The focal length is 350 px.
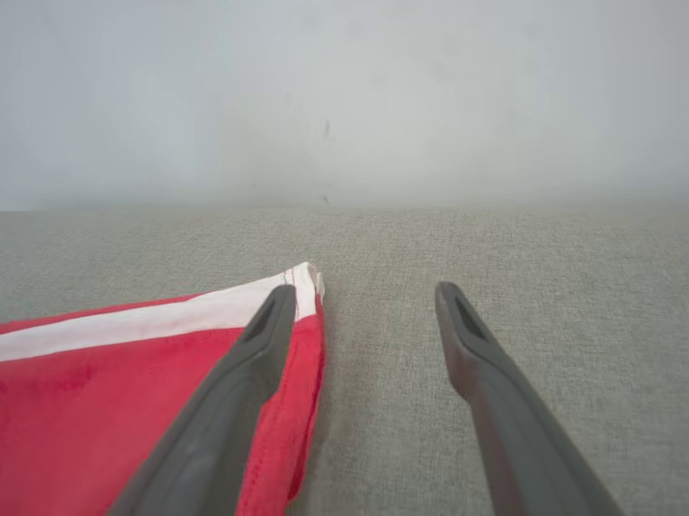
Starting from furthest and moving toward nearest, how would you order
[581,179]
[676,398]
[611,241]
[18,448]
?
[581,179], [611,241], [18,448], [676,398]

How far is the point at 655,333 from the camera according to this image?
0.15 m

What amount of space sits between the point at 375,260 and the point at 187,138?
12.44 inches

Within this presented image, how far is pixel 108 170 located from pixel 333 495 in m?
0.54

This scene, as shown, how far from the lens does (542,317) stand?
0.572 ft

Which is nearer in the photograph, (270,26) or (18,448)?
(18,448)

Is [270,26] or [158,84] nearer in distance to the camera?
[270,26]

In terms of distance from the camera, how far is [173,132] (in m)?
0.44

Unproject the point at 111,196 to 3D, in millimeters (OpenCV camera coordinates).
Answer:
(-339, -90, 552)

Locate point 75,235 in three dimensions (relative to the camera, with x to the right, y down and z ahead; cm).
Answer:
(-27.0, -2.2, 37.9)

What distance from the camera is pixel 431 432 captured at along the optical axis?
5.70 inches

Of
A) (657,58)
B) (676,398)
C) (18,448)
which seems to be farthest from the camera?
(657,58)

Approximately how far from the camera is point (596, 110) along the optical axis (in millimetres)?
284

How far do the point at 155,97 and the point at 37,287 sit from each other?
22.9 centimetres

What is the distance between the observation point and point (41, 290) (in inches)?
12.25

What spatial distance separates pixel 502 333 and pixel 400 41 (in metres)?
0.26

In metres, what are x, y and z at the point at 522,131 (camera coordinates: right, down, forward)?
(0.162, -0.116, 0.315)

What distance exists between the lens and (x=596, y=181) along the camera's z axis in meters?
0.32

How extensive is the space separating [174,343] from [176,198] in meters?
0.37

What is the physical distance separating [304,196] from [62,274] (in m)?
0.25

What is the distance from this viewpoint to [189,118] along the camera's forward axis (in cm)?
41.9

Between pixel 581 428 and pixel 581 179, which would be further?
pixel 581 179

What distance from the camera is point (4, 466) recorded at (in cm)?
16.9
